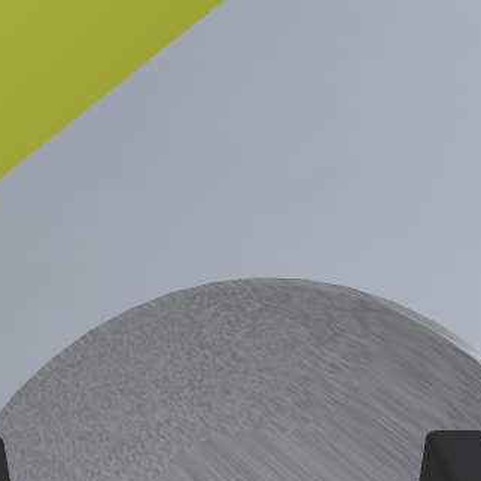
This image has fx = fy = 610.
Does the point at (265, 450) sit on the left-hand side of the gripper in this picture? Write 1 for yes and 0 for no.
0
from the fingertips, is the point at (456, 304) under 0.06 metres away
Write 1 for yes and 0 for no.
0
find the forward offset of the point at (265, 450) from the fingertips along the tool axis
That'd be 0.065 metres.
